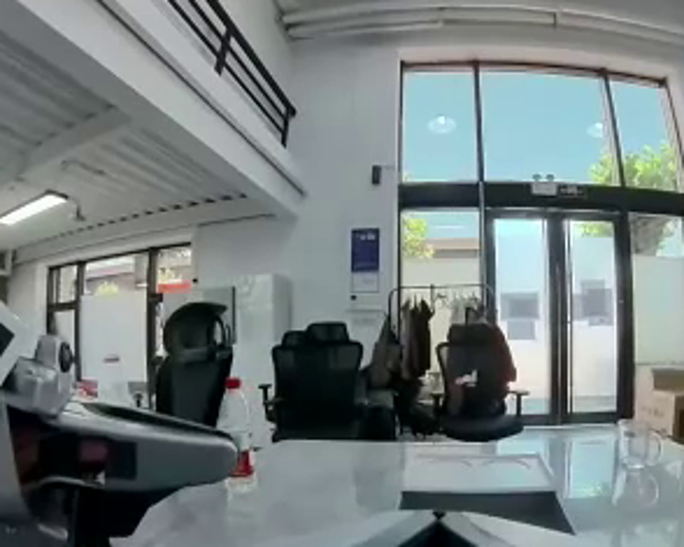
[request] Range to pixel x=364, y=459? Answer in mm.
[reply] 789 millimeters
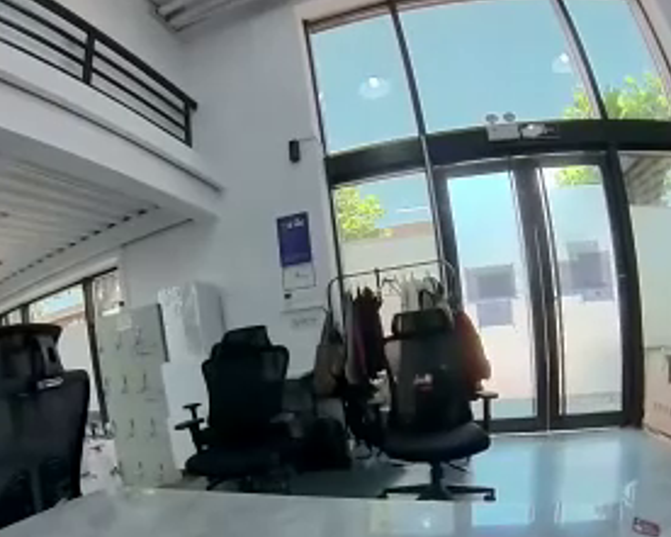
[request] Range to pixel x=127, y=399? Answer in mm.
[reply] 3064 millimeters
